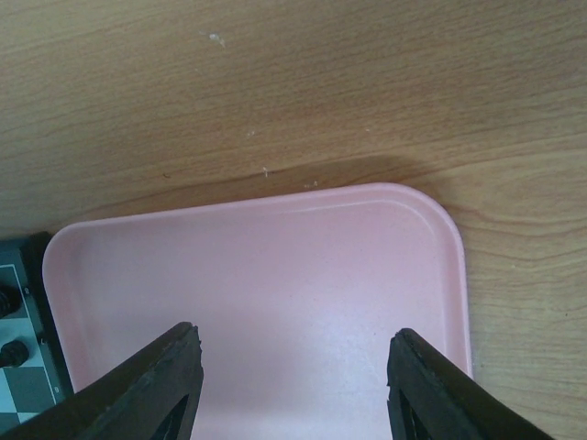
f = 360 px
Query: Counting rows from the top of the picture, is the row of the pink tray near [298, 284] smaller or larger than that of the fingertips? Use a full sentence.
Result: The row number is smaller for the pink tray near [298, 284].
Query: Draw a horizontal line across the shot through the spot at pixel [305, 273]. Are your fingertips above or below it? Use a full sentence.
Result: The fingertips appear below the spot at pixel [305, 273] in the shot.
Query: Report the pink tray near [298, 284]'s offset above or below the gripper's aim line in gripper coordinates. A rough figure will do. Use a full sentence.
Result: For the arm to point straight at the pink tray near [298, 284], its up/down shift in the gripper's own frame is 4 cm down.
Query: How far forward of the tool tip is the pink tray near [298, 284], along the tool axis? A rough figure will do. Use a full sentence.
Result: Moving straight along its axis, the tool tip reaches the level of the pink tray after 8 cm.
